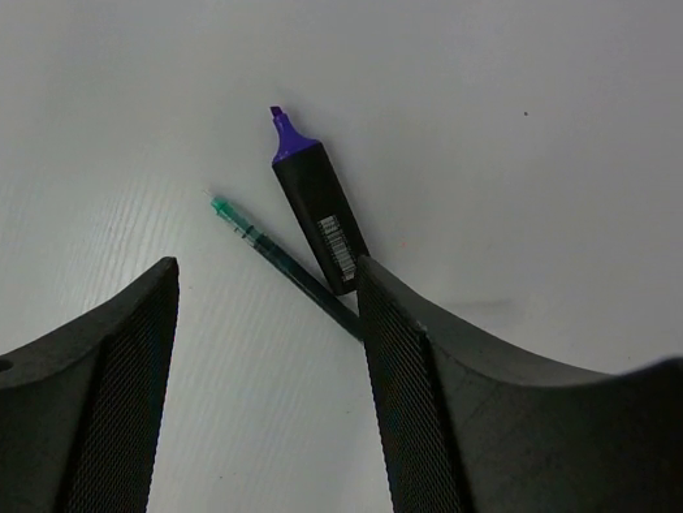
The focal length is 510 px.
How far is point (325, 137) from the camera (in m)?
0.26
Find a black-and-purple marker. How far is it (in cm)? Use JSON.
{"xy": [302, 164], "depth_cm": 24.8}
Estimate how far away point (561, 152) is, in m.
0.25
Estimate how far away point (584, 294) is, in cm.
24.9
